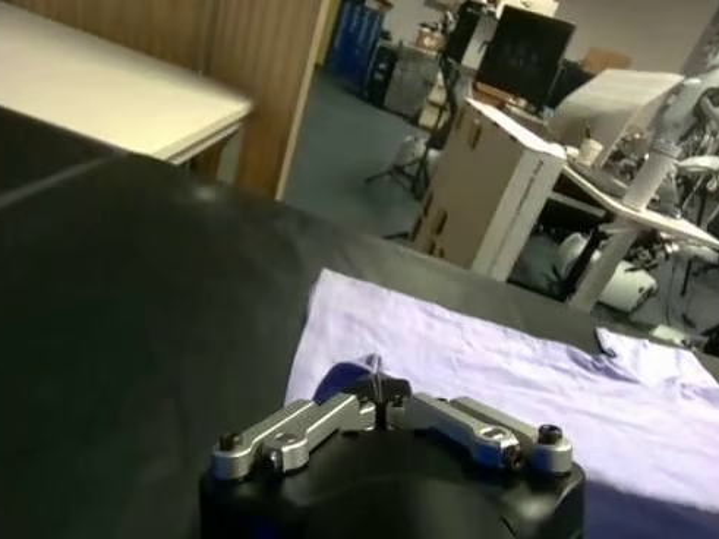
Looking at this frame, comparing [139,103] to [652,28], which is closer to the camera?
[139,103]

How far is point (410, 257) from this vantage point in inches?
23.85

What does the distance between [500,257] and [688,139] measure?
2.092m

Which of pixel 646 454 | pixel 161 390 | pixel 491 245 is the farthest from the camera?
pixel 491 245

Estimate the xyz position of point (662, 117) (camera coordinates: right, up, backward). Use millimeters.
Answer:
(1652, 824, -2610)

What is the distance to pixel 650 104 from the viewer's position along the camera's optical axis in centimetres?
218.0

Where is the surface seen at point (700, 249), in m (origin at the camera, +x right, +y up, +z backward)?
(1.464, 0.084, -2.055)

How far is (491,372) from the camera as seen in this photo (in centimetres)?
44.4

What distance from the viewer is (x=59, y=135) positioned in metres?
0.580

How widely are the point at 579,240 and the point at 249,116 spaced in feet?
8.203

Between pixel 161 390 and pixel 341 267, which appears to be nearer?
pixel 161 390

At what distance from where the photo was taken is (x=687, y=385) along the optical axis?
548 millimetres

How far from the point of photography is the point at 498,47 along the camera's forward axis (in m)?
2.083

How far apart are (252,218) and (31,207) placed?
21.5 centimetres

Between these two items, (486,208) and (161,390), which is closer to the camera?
(161,390)

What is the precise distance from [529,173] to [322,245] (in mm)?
797

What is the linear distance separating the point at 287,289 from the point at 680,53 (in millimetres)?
7248

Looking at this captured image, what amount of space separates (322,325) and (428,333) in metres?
0.110

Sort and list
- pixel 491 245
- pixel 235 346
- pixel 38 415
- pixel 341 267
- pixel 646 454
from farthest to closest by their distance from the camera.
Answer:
pixel 491 245 > pixel 341 267 > pixel 646 454 > pixel 235 346 > pixel 38 415

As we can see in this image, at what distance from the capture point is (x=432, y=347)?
44.8cm

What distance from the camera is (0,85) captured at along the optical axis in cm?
68.1

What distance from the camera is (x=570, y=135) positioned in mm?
2623

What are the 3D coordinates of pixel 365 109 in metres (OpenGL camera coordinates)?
(0.067, 1.848, -5.558)
